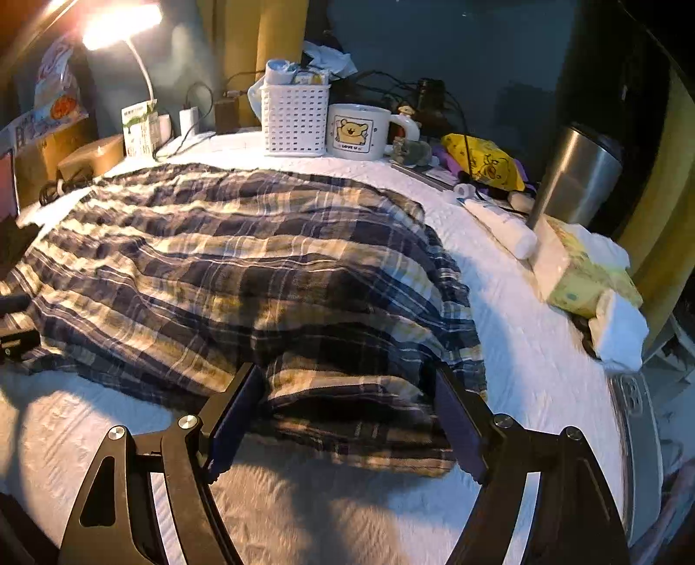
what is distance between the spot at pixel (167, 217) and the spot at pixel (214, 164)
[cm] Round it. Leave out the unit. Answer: 20
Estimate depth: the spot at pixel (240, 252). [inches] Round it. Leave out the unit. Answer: 6
